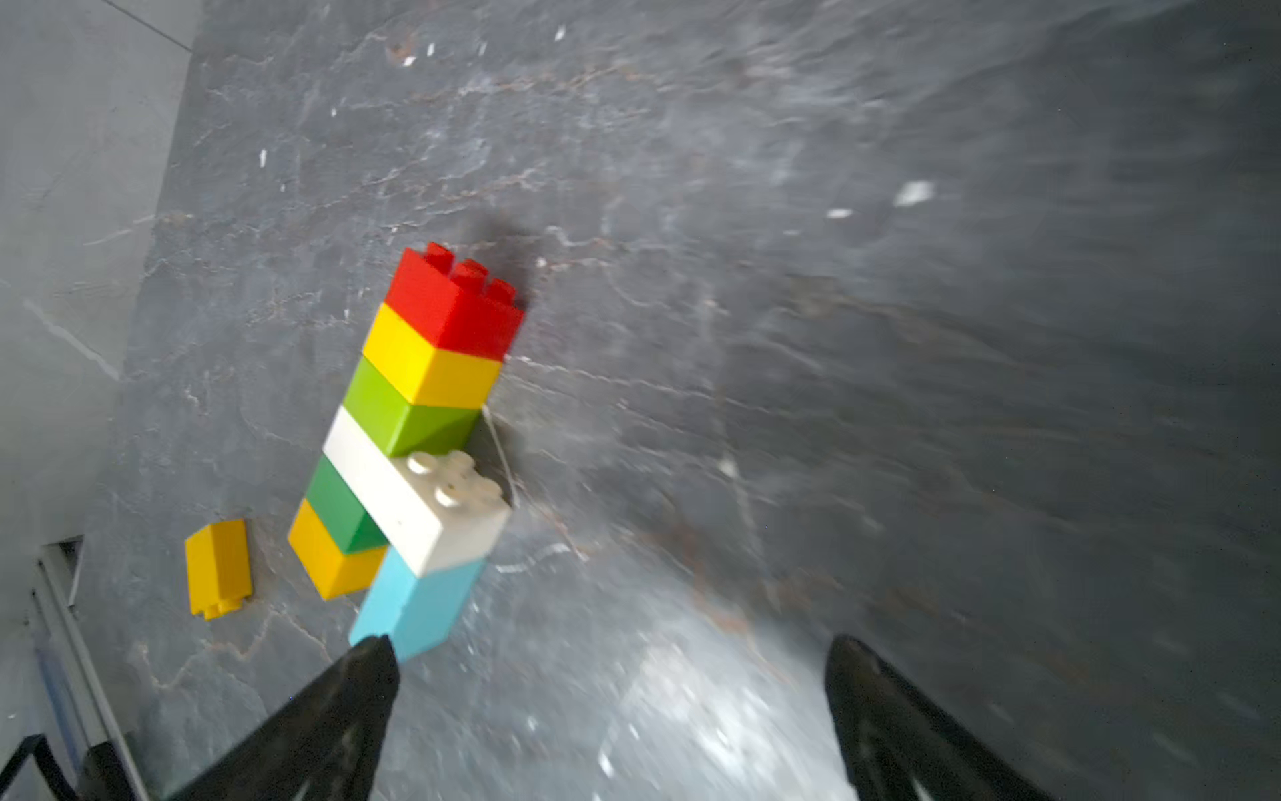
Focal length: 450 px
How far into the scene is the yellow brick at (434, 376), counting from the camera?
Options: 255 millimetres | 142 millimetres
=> 142 millimetres
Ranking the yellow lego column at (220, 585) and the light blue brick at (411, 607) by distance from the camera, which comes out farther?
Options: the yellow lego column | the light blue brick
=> the yellow lego column
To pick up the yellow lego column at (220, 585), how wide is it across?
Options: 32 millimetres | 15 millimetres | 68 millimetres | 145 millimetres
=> 32 millimetres
